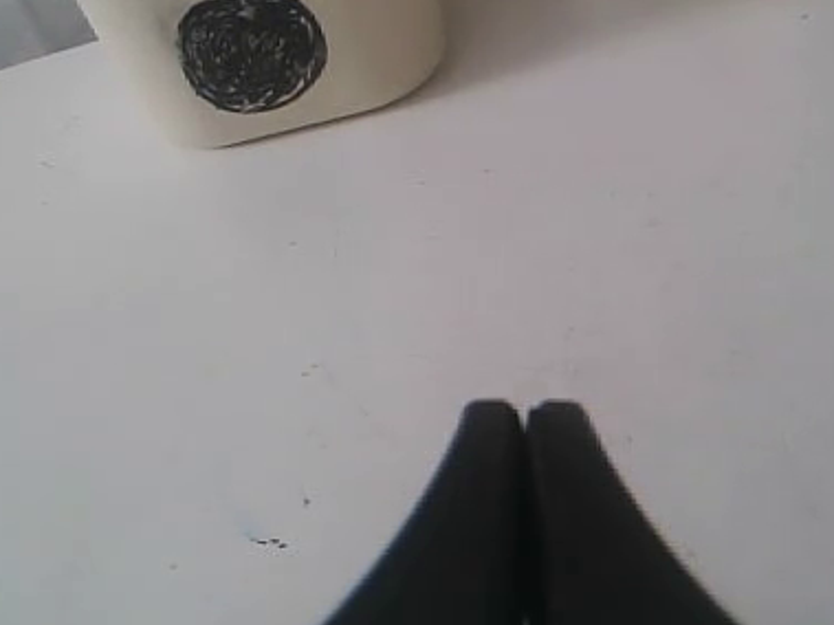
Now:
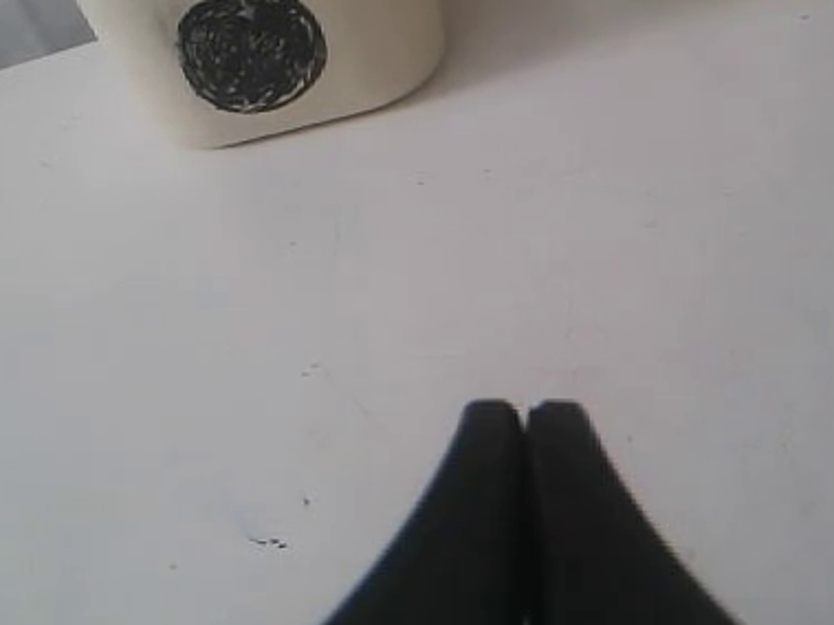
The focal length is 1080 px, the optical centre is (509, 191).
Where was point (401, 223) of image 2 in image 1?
[402, 223]
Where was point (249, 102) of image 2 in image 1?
[249, 102]
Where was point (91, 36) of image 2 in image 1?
[91, 35]
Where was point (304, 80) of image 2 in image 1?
[304, 79]
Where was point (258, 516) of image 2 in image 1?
[258, 518]
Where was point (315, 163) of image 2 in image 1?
[316, 164]
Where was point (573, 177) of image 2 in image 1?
[575, 177]
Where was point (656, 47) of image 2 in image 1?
[659, 47]
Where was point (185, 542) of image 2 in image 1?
[185, 544]
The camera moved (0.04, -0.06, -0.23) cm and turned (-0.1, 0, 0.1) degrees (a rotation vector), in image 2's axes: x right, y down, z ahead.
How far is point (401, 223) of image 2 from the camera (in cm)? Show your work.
In image 1: (402, 223)
Lens distortion: small
Corrected for the turn = (402, 223) rotated by (0.1, 0, -0.1) degrees = (402, 221)
Parallax in y = 221 - 223 = -2 px, too small to triangulate
Depth: about 44.4 cm
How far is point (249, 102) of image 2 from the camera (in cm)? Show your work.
In image 1: (249, 102)
Lens distortion: small
Corrected for the turn = (249, 102) rotated by (0.1, 0, -0.1) degrees = (249, 101)
Parallax in y = 101 - 102 = -1 px, too small to triangulate
Depth: about 50.9 cm
